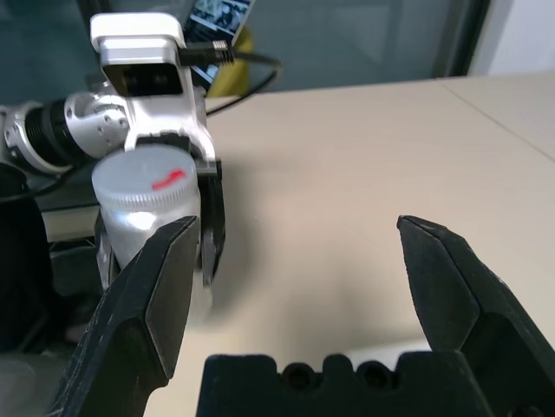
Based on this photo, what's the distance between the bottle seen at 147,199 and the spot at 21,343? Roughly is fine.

Going straight from the bottle seen at 147,199 to the spot at 21,343 covers 1111 millimetres.

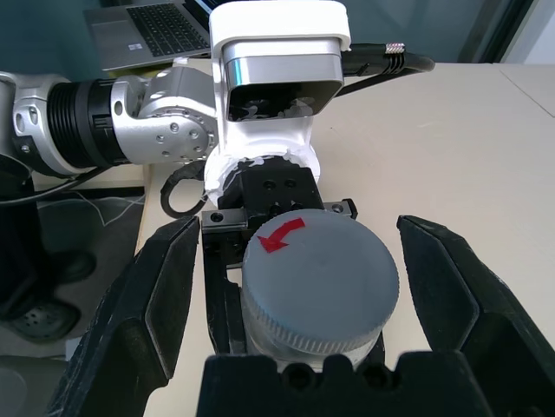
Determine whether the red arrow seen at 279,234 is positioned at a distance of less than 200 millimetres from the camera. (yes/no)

Yes.

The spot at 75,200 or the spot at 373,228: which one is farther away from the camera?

Between the spot at 75,200 and the spot at 373,228, the one lying at greater depth is the spot at 75,200.

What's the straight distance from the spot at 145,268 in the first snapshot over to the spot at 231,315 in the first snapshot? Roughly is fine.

Taking depth into account, the spot at 145,268 in the first snapshot and the spot at 231,315 in the first snapshot are 234 millimetres apart.

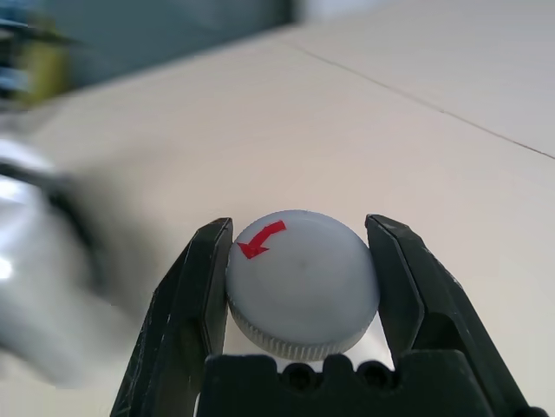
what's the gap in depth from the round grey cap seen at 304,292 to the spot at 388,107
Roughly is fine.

How much farther the spot at 388,107 is than the round grey cap seen at 304,292 from the camera: 403 millimetres.

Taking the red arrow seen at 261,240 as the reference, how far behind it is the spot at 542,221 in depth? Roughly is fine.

The extra depth of the spot at 542,221 over the red arrow seen at 261,240 is 206 millimetres.

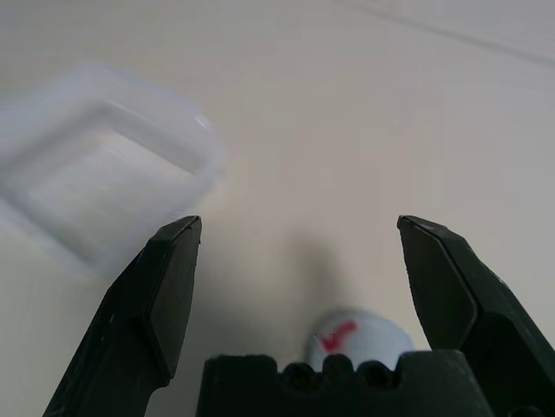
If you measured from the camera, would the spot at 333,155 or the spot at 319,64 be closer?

Comparing the spot at 333,155 and the spot at 319,64, the smaller distance from the camera belongs to the spot at 333,155.

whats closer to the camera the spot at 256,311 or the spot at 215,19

Weighing the spot at 256,311 against the spot at 215,19 for camera distance, the nearer is the spot at 256,311.

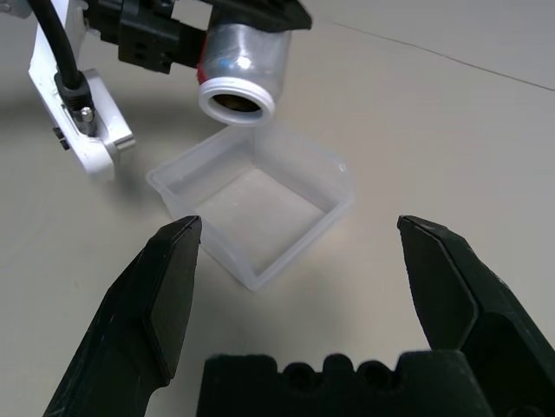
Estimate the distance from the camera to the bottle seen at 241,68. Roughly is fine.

The camera is separated from the bottle seen at 241,68 by 197 millimetres.

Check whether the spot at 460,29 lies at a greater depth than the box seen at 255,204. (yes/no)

Yes.

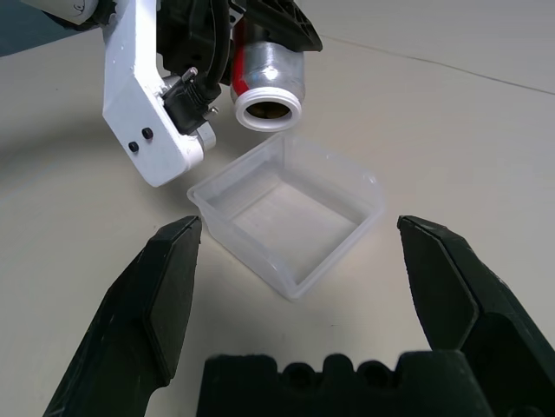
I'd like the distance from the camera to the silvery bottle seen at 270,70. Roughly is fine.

The silvery bottle seen at 270,70 has a depth from the camera of 226 millimetres.

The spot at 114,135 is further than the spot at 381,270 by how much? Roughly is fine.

The additional distance from the camera to the spot at 114,135, beyond the spot at 381,270, is 167 millimetres.

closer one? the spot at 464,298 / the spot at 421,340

Between the spot at 421,340 and the spot at 464,298, the nearer to the camera turns out to be the spot at 464,298.

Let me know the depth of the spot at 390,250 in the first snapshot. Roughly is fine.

Seen from the camera, the spot at 390,250 in the first snapshot lies at a depth of 360 millimetres.

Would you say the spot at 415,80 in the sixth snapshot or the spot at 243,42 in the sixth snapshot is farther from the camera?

Of the spot at 415,80 in the sixth snapshot and the spot at 243,42 in the sixth snapshot, the more distant from the viewpoint is the spot at 415,80 in the sixth snapshot.

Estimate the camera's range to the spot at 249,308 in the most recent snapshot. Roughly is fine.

The spot at 249,308 in the most recent snapshot is at a depth of 234 millimetres.

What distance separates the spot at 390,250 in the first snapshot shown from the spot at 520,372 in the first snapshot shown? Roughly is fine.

A straight line from the spot at 390,250 in the first snapshot shown to the spot at 520,372 in the first snapshot shown would be 301 millimetres long.

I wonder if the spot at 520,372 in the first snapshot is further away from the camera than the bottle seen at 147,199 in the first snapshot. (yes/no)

No.

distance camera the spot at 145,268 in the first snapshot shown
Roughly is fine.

The spot at 145,268 in the first snapshot shown is at a depth of 91 millimetres.

